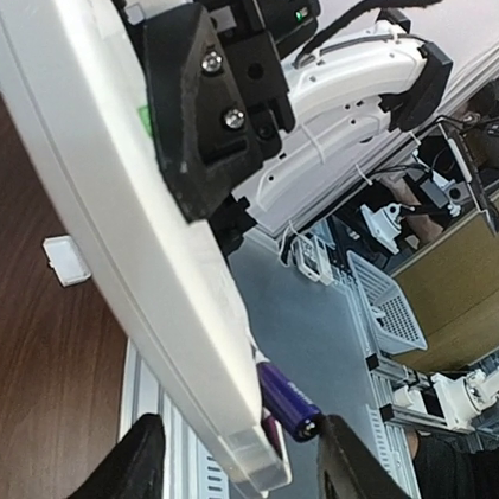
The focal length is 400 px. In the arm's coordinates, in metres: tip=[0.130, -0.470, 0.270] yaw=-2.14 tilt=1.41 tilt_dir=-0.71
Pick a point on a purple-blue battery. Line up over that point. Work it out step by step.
Purple-blue battery: at (286, 401)
Going straight down, the gripper lands at: (240, 433)
Error right in the picture ≈ 0.004 m
Error up in the picture ≈ 0.005 m
Picture right, in the arm's axes = (cos(yaw), sin(yaw)) = (cos(-2.14), sin(-2.14)) = (-0.539, -0.842)
Picture up, in the arm's axes = (-sin(yaw), cos(yaw)) = (0.842, -0.539)
Move = error right · picture right + error up · picture up = 0.004 · (-0.539, -0.842) + 0.005 · (0.842, -0.539) = (0.002, -0.006) m
New position = tip + move = (0.130, -0.470) + (0.002, -0.006) = (0.132, -0.476) m
Distance to move = √(0.002² + (-0.006)²) = 0.006 m
Lined up before the move (within 0.02 m)? 0.006 < 0.02, so yes
